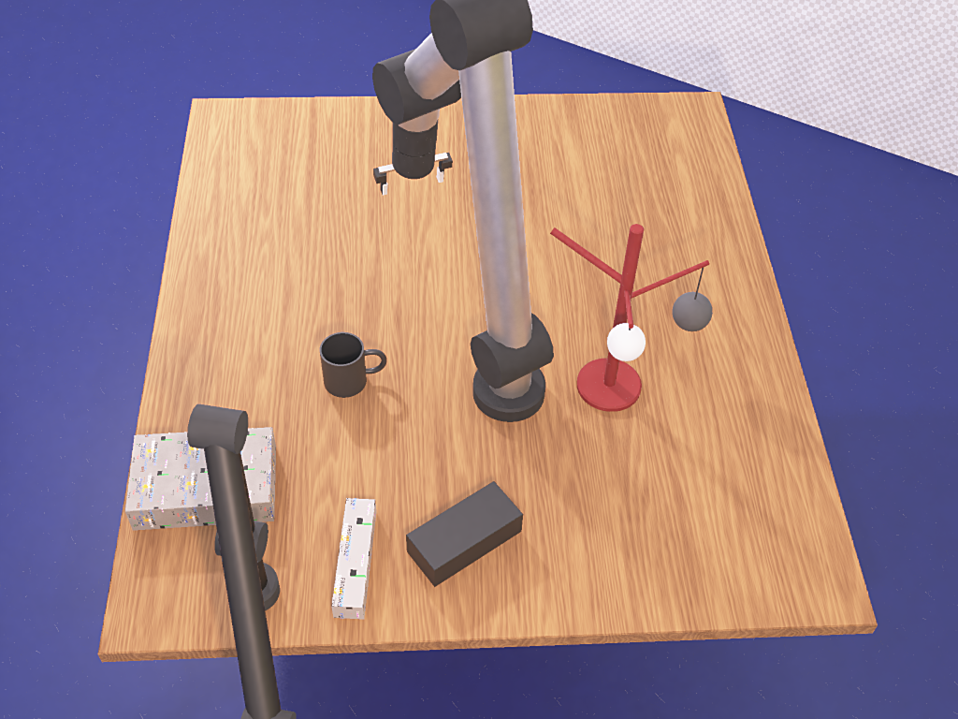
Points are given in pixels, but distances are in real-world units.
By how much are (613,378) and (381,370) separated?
0.39m

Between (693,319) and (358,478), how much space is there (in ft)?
1.99

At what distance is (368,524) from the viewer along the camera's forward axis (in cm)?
174.1

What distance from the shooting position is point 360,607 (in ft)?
5.42

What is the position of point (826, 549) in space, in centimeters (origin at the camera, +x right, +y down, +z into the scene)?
(53.8, 29.3, 177.5)

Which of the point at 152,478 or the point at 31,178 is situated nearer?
the point at 152,478

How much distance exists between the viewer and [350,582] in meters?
1.68

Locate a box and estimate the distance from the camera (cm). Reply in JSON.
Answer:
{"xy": [354, 559], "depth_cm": 170.2}

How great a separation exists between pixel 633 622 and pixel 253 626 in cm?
58.7

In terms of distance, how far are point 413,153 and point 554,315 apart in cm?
43.6

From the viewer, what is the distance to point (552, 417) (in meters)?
1.92

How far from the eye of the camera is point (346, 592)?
1.67 m

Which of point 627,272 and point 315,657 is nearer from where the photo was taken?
point 627,272

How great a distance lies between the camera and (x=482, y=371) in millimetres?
1872

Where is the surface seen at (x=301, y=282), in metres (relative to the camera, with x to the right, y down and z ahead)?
(-0.326, -0.142, 2.107)

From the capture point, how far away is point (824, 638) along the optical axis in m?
2.51

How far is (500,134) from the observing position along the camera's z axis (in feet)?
5.15

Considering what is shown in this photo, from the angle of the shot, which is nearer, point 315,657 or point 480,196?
point 480,196
